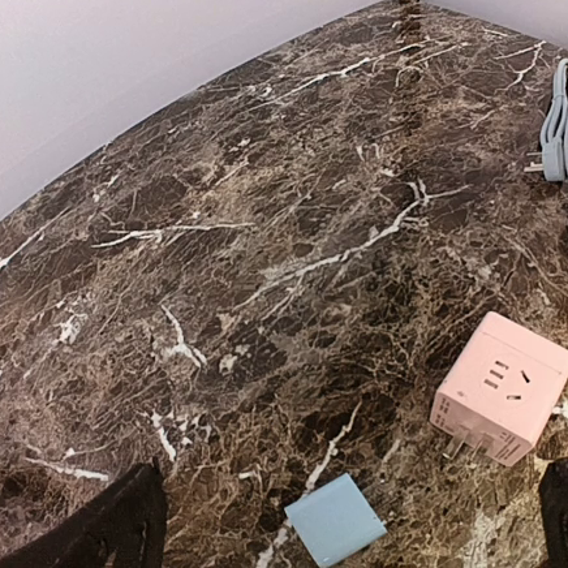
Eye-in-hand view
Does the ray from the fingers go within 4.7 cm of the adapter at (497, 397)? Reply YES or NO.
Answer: NO
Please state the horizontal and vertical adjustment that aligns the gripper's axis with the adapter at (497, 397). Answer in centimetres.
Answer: right: 7.3 cm, then down: 6.5 cm
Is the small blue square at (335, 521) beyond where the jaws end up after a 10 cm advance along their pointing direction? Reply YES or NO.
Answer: NO
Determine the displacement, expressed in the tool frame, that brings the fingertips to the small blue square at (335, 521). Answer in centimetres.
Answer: left: 1.0 cm, then down: 12.7 cm, then forward: 7.2 cm
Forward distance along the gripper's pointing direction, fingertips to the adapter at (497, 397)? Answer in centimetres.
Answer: 10.3 cm
